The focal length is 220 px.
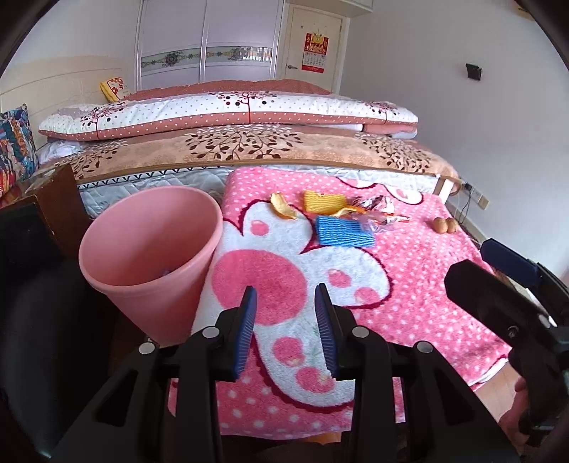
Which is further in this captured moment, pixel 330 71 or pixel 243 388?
pixel 330 71

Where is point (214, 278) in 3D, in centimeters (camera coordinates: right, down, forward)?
(-7.9, 4.9, 23.2)

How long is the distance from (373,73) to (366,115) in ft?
7.30

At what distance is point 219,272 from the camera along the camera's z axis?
24.0 centimetres

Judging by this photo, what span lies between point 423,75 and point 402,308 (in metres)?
2.40

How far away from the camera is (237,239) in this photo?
290 millimetres

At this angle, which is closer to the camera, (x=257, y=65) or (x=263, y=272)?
(x=263, y=272)

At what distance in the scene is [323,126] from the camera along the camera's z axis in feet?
2.66

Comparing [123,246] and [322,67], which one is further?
[322,67]

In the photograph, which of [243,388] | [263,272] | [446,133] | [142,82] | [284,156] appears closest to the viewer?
[243,388]

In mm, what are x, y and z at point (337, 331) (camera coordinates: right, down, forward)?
(21, 39, 81)

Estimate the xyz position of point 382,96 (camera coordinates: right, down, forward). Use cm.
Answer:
(118.5, -169.2, 210.9)

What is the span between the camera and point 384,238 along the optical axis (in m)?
0.34

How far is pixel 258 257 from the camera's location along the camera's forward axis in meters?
0.28

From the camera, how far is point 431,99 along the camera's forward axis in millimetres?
1439

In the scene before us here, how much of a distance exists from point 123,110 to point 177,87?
3.407ft

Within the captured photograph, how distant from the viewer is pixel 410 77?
1.59 m

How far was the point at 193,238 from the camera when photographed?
15.24 inches

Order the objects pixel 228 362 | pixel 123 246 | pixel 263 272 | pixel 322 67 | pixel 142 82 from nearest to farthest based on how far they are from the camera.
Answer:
pixel 228 362
pixel 263 272
pixel 123 246
pixel 142 82
pixel 322 67

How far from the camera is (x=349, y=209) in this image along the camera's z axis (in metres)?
0.34

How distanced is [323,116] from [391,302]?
77.2 cm

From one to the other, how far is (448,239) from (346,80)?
11.375ft

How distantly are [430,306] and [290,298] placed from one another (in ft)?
0.63
